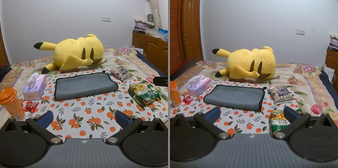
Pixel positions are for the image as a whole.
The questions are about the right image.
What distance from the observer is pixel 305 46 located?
146.0 cm

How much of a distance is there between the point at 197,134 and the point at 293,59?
1821 millimetres

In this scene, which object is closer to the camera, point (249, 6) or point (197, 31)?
point (249, 6)

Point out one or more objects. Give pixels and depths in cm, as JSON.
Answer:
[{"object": "green snack bag", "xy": [278, 121], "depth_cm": 31.9}]

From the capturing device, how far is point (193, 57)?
160.2cm

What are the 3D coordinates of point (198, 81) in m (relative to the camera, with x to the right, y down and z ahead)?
(-0.347, -0.014, 0.524)

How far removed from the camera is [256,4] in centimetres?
125.0

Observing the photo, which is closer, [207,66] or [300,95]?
[300,95]

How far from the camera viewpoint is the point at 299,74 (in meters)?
0.818

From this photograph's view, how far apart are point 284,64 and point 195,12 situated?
2.007 meters

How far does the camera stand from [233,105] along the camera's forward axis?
1.420ft

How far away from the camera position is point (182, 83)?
2.062 ft

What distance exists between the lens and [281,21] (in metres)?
1.344

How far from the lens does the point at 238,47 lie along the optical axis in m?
1.716

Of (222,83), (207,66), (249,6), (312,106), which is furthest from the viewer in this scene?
(249,6)

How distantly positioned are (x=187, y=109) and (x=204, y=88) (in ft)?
0.625

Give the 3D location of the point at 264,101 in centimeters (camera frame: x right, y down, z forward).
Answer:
(5.1, 8.8, 48.5)

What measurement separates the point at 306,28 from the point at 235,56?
4.735 feet
